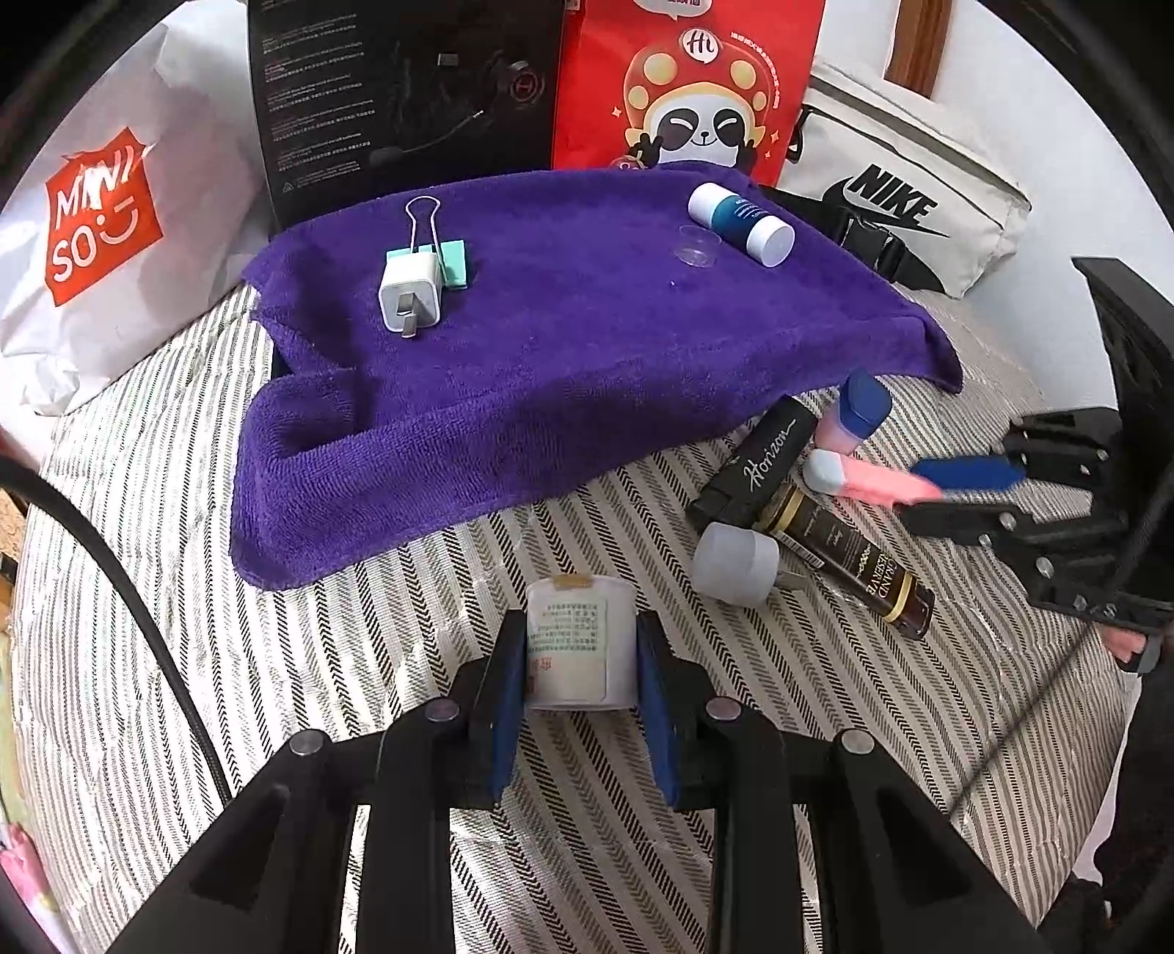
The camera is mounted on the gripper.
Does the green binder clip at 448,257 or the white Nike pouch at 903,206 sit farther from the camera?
The white Nike pouch.
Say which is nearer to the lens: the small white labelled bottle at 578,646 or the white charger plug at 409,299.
The small white labelled bottle.
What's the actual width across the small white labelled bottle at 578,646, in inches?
About 1.0 in.
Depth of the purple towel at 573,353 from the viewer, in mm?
About 182 mm.
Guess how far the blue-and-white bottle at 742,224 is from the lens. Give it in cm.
About 24.0 cm.
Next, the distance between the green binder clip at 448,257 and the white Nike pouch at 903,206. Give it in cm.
About 42.9 cm.
